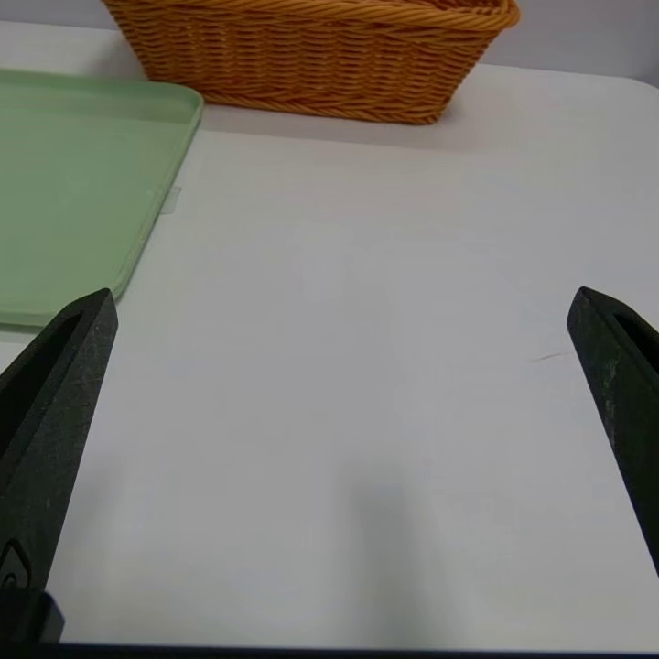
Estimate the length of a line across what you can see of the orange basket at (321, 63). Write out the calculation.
Real span ≈ 23.9 cm
Opposite edges: (140, 62), (477, 62)
Apparent span = 477 - 140 = 337 px
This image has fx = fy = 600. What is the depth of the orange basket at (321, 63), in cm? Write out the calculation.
Distance from the camera = focal length × real span / apparent span = 600 × 23.9 / 337 = 42.6 cm
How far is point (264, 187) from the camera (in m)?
0.37
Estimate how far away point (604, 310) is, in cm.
10.9
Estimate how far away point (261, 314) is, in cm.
27.9
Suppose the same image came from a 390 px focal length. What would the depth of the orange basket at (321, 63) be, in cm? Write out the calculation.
Distance from the camera = focal length × real span / apparent span = 390 × 23.9 / 337 = 27.7 cm
